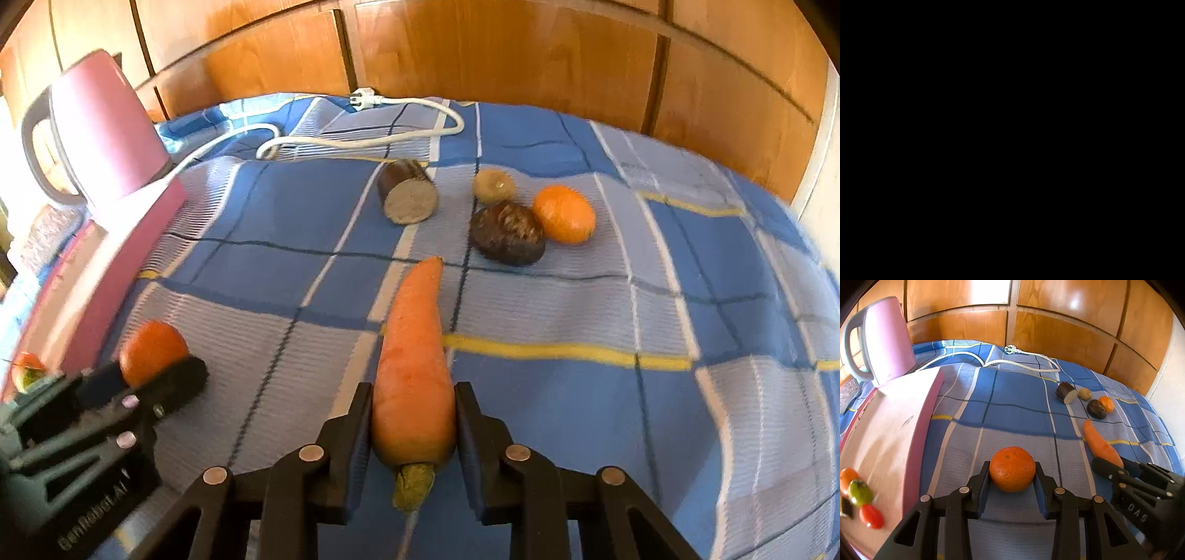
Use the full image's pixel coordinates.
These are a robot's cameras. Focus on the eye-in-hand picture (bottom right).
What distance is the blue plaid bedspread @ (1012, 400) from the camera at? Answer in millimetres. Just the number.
200
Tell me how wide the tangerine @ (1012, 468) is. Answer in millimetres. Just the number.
37
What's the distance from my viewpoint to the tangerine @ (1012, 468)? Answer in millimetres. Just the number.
92
